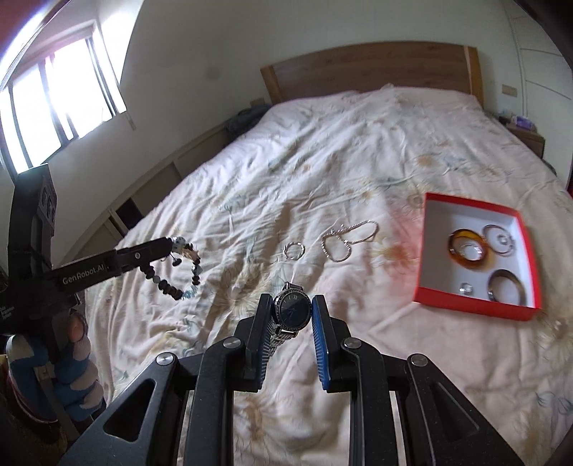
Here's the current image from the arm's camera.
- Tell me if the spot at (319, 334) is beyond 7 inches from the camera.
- no
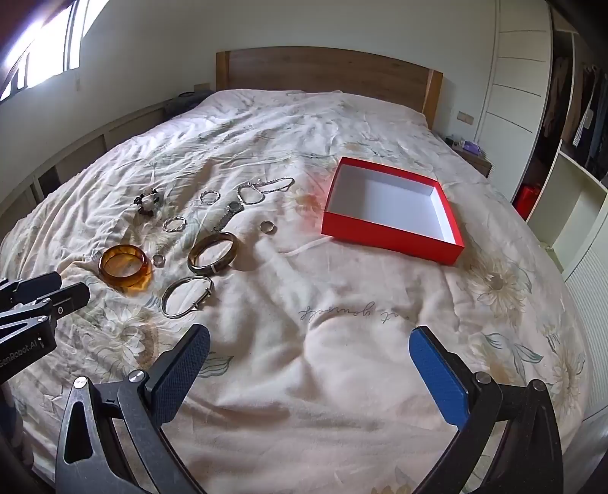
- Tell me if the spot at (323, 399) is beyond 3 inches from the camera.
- yes
